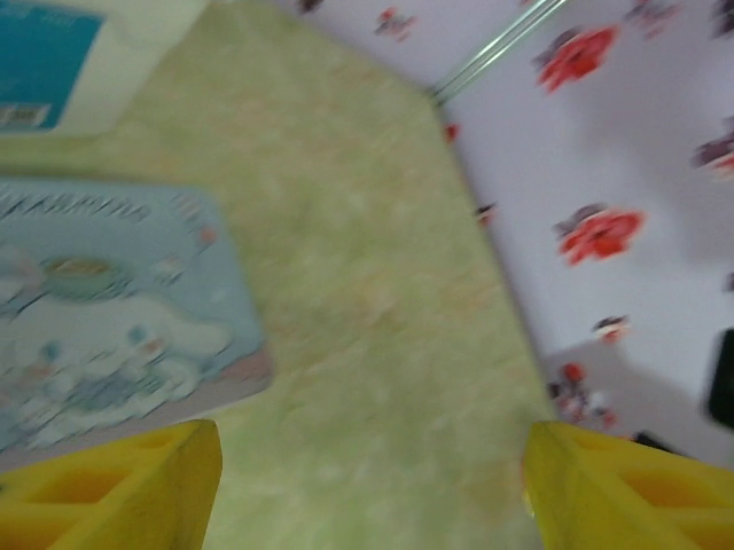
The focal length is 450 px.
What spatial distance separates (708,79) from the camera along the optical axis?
574 mm

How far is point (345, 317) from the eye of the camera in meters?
0.420

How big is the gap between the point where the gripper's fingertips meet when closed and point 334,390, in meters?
0.289

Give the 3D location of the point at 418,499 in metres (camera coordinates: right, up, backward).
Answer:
(0.044, -0.194, -0.387)

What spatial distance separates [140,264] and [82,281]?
1.13 inches

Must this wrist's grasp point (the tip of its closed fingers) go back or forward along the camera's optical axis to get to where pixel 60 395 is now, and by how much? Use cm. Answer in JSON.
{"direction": "forward", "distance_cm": 8.6}

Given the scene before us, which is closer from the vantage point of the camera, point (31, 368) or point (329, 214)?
point (31, 368)

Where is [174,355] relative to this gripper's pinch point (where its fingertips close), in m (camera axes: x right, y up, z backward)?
(-0.095, -0.010, -0.125)

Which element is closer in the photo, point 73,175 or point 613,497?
point 613,497

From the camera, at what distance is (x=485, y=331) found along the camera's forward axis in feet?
1.921

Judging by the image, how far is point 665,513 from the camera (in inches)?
2.29

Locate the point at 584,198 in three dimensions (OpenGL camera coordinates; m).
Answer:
(0.326, 0.114, -0.673)

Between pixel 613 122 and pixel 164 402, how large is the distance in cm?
69.1

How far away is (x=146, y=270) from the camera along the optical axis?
0.227 meters

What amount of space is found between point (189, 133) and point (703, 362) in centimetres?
65.3

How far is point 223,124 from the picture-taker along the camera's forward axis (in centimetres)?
41.6

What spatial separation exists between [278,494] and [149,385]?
144 mm

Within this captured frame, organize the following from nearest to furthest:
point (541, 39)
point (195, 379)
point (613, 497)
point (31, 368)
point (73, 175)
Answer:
point (613, 497) < point (31, 368) < point (195, 379) < point (73, 175) < point (541, 39)

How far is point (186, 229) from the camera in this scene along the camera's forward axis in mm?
253

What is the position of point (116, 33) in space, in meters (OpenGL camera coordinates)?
(-0.131, 0.126, -0.233)

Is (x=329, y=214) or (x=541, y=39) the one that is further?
(x=541, y=39)

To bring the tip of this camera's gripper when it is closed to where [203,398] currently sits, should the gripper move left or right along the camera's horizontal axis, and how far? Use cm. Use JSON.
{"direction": "left", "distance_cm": 8.1}

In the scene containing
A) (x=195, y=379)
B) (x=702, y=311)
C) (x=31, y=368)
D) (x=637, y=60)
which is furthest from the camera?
(x=637, y=60)

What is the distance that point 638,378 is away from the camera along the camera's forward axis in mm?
618

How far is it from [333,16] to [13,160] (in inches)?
19.12

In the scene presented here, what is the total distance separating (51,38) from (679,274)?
688mm

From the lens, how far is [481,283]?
2.085ft
